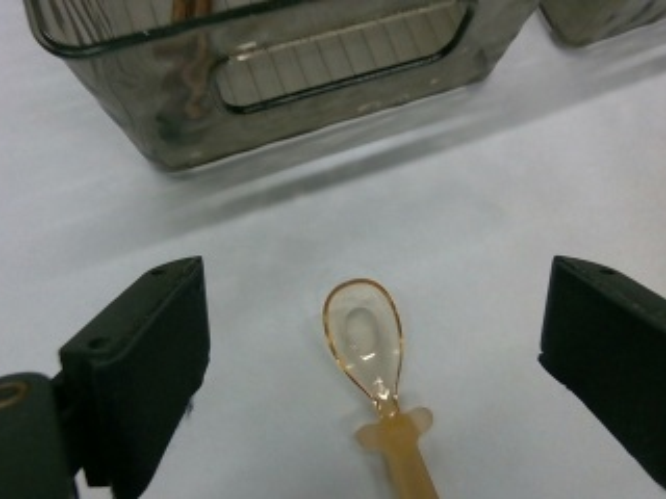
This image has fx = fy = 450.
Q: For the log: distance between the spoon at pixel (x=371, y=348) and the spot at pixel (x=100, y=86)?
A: 11.9 cm
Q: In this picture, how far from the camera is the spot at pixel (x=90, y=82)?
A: 11.5 cm
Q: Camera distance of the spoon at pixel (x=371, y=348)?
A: 16.7 cm
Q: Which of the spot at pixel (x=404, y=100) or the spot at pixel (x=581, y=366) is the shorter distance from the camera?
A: the spot at pixel (x=581, y=366)
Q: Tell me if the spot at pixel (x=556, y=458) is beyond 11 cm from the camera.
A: yep
